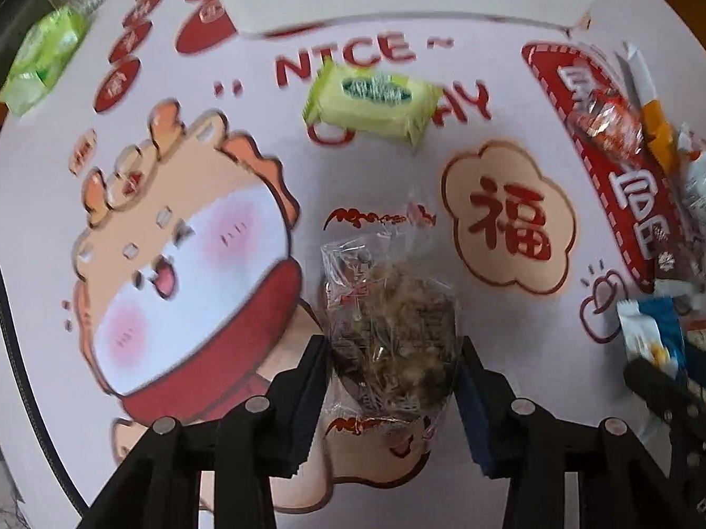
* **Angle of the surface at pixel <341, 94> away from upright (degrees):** 87
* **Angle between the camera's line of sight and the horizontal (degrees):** 80
